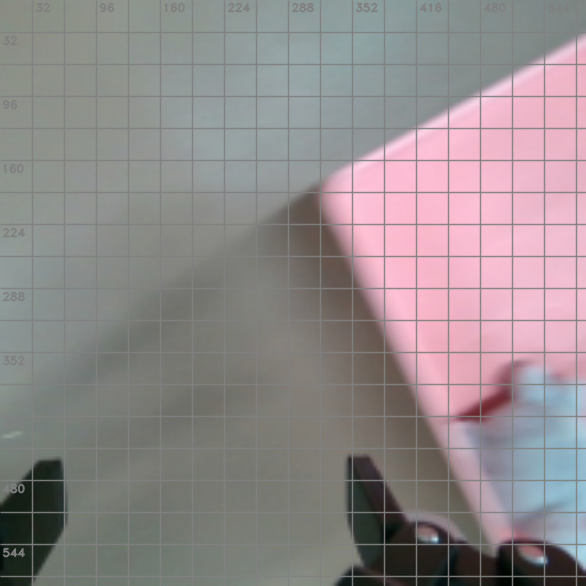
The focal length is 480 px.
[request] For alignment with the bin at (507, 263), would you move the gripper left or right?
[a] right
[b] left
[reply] [a] right
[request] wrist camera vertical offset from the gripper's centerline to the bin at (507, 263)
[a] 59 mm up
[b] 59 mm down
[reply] [a] 59 mm up
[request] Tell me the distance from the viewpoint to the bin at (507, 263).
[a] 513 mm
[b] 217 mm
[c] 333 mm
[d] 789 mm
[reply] [c] 333 mm
